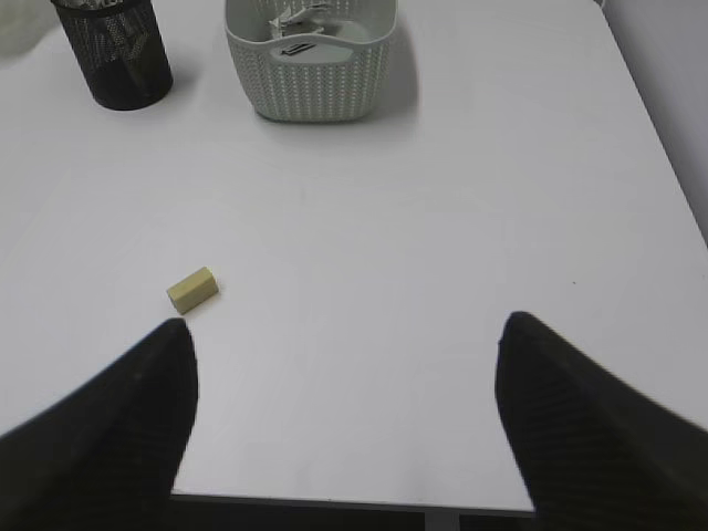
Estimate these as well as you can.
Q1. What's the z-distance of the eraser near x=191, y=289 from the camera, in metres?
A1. Close to 0.36 metres.

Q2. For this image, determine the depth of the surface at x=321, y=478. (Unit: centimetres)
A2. Roughly 31 centimetres from the viewpoint.

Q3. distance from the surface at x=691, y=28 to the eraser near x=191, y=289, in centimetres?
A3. Around 50 centimetres.

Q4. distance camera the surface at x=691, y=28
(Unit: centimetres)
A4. The camera is 51 centimetres from the surface at x=691, y=28.

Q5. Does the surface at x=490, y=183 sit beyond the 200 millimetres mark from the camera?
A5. Yes

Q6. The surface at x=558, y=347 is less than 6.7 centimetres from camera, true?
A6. No

